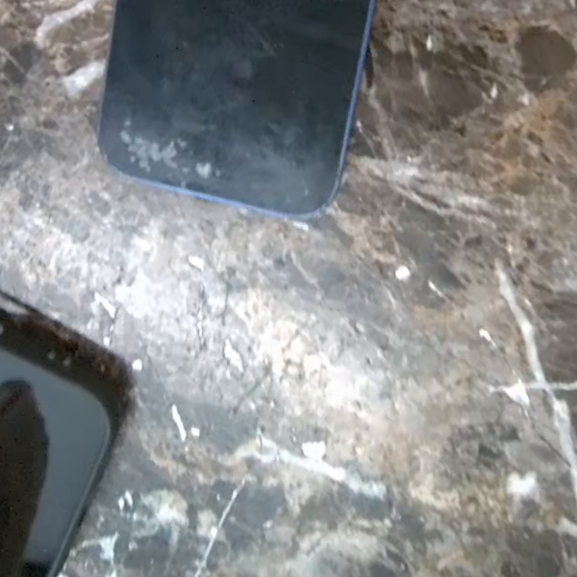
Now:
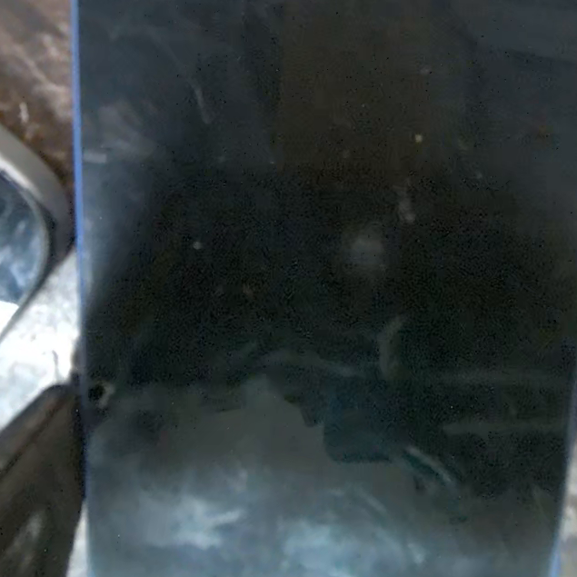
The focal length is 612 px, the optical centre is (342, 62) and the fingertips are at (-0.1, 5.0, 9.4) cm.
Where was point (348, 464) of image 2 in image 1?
out of view
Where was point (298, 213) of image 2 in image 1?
out of view
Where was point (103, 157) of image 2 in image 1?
out of view
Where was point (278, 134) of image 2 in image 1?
out of view
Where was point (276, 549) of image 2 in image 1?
[215, 4]
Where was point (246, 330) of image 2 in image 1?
out of view
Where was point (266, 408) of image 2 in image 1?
out of view
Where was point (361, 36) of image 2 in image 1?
out of view
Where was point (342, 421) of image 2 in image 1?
out of view
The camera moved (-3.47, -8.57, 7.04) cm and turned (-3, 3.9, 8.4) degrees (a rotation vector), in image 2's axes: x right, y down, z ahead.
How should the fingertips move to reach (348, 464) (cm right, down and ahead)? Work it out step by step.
Same point in image 1: out of view, so can't triangulate
Estimated depth ≈ 8.8 cm
Right of the camera ≈ 0.1 cm
Down from the camera ≈ 5.4 cm
From the fingertips = (right, down, depth) - fingertips = (0.1, 5.4, 8.8) - (-0.1, 5.0, 9.4) = (0.2, 0.4, -0.6) cm
Would closing now pinch that exact spot? yes
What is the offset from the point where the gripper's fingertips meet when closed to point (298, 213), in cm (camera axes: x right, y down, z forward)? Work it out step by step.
Same point in image 1: out of view, so can't triangulate
Estimated depth ≈ 8.2 cm
Right of the camera = (x - centre x) × depth / focal length = (298 - 342) × 8.2 / 612 = -0.6 cm
Down from the camera = (y - centre y) × depth / focal length = (213 - 62) × 8.2 / 612 = 2.0 cm
From the fingertips = (right, down, depth) - fingertips = (-0.6, 2.0, 8.2) - (-0.1, 5.0, 9.4) = (-0.5, -3.0, -1.2) cm
Would closing now pinch that exact spot? no
